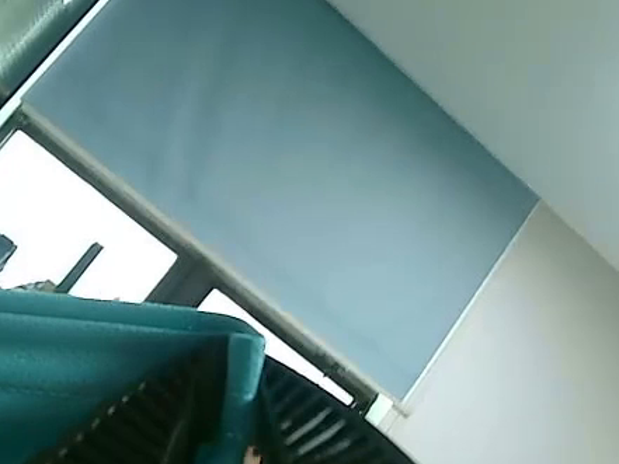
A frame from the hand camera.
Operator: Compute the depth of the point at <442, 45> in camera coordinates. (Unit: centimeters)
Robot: 205
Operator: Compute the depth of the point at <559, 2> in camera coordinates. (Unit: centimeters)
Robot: 167
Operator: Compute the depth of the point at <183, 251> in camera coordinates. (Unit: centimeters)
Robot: 224
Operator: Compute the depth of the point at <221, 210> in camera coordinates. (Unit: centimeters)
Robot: 220
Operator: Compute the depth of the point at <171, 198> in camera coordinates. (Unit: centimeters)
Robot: 218
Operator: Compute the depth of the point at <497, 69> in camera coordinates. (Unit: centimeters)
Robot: 199
